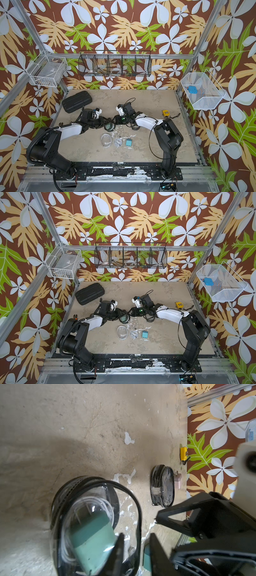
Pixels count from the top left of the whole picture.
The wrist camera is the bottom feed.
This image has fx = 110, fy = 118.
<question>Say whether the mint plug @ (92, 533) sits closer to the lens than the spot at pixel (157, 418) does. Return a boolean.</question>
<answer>true</answer>
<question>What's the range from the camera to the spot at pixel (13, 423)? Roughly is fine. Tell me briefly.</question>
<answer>About 4 inches from the camera.</answer>
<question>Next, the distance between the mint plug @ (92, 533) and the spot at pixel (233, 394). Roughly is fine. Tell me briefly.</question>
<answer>About 33 inches apart.</answer>
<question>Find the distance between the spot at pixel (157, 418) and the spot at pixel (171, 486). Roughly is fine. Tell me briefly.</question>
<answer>About 7 inches, straight-line.</answer>
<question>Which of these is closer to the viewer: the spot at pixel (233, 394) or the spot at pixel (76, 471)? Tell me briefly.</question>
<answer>The spot at pixel (76, 471).</answer>
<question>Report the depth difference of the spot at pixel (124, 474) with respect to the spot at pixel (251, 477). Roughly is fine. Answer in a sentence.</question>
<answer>The spot at pixel (124, 474) sits 4 inches further back.</answer>
